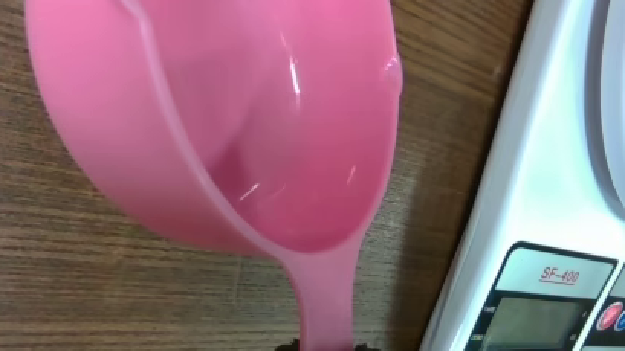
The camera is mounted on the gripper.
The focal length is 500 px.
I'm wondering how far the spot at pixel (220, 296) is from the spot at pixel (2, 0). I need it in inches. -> 3.1 in
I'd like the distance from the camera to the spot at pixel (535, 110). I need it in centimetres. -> 14.5 cm
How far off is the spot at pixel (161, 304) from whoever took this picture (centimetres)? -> 12.2 cm
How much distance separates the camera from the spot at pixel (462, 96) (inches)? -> 6.2 in
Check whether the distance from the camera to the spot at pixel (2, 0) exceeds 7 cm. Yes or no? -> yes
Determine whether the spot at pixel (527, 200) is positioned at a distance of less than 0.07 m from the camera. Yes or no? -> no
